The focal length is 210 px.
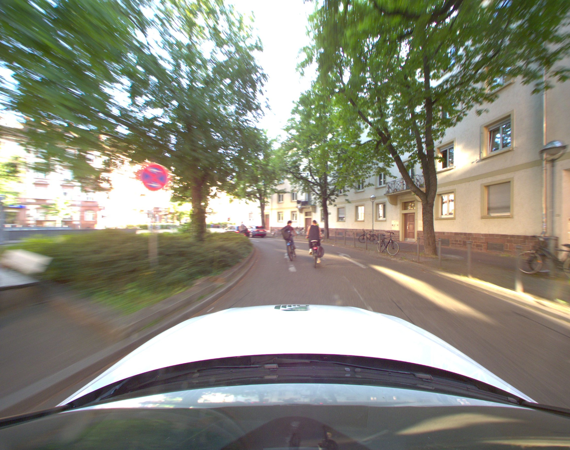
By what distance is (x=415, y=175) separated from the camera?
14875mm

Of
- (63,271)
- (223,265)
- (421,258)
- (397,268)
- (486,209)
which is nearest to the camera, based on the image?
(63,271)

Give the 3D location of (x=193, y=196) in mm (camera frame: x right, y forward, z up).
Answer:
(-4715, 10502, 1334)

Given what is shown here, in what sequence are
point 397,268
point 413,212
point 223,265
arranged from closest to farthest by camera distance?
point 223,265
point 397,268
point 413,212

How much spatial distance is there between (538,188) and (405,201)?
8544mm

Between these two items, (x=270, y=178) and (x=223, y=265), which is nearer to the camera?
(x=223, y=265)

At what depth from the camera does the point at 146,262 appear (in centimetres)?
442

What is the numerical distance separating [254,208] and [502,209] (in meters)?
32.5

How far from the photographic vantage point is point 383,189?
19119 millimetres

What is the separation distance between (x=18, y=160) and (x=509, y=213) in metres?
19.0

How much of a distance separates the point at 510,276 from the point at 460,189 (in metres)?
7.97

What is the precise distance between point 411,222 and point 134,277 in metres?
17.5

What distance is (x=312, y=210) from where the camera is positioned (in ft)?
94.0

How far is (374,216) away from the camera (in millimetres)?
19875

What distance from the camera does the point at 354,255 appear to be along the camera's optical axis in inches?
426

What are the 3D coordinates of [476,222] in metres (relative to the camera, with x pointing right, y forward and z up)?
(9.95, 11.33, 0.06)

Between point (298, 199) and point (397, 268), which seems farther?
point (298, 199)

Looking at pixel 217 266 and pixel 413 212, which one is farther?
pixel 413 212

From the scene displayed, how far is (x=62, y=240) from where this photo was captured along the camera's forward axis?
19.5 ft

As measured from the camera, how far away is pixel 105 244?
531 cm

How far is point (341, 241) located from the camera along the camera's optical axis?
1875 cm

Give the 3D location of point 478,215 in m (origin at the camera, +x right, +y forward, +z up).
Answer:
(9.97, 11.21, 0.44)

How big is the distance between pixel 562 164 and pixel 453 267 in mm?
5703
